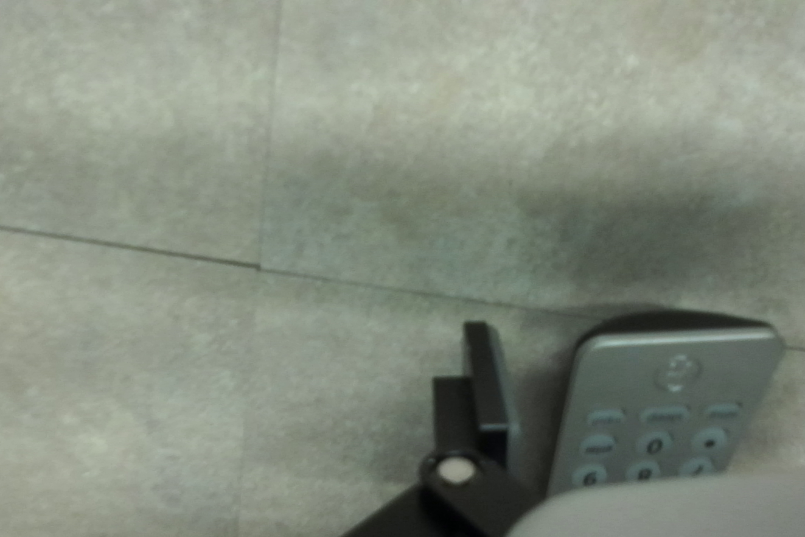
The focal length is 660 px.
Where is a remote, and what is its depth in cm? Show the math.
Location: (672, 366)
Opposite edges: (564, 408), (769, 381)
Size in pixels = sqrt((769 - 564)^2 + (408 - 381)^2) = 207 px
True size ≈ 5.0 cm
Distance from the camera = focal length * true size / size in pixels = 660 * 5.0 / 207 = 15.9 cm
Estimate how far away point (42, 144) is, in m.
0.136
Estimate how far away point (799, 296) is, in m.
0.178
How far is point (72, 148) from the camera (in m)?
0.137
